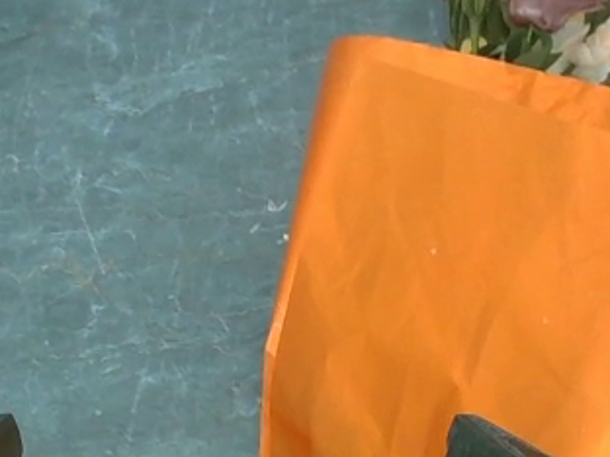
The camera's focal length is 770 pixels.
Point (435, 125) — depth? 34.8 cm.
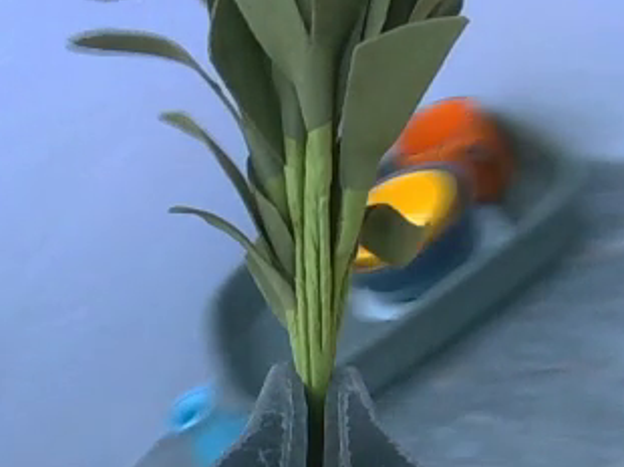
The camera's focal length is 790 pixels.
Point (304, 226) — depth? 12.3 cm.
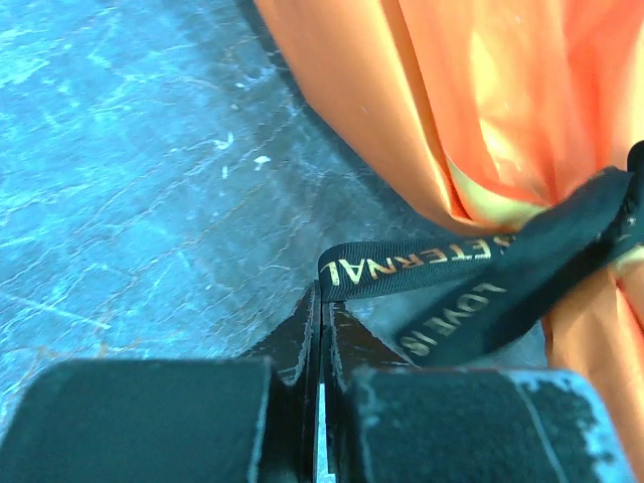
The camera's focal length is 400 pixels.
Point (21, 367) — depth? 18.2 cm.
